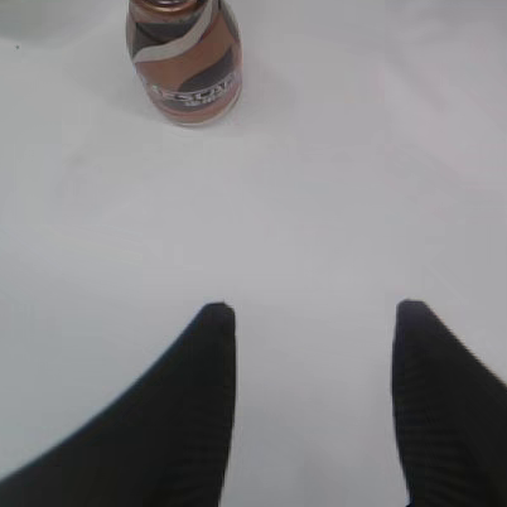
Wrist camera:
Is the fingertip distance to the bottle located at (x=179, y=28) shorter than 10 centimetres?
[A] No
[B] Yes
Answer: [A] No
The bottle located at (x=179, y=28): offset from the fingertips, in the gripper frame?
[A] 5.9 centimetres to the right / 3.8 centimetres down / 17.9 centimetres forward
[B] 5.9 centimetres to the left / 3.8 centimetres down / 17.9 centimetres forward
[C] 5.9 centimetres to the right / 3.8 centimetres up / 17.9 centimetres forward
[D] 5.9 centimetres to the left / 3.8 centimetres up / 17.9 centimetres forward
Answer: [D] 5.9 centimetres to the left / 3.8 centimetres up / 17.9 centimetres forward
